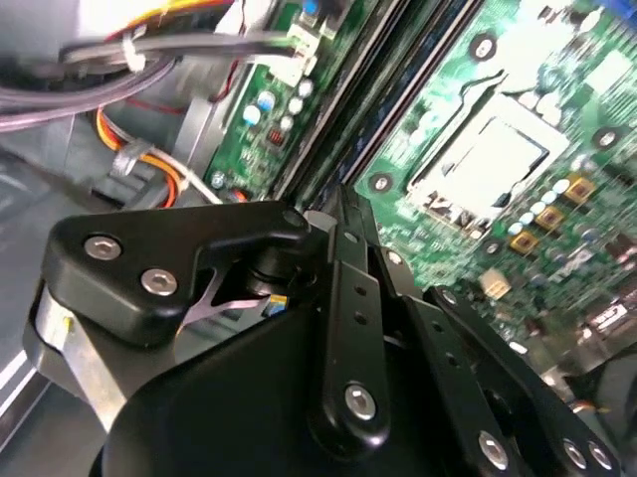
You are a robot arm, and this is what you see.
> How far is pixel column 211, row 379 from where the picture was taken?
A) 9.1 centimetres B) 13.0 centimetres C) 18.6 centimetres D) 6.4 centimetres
D
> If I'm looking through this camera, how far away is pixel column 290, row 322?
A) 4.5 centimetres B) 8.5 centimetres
B
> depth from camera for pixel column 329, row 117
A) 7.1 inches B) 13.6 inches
A
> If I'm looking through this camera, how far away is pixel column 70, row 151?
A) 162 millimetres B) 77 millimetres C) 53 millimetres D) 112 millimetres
A
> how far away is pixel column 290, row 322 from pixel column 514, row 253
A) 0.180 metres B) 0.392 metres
A
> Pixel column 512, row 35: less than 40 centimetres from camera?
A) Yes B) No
A
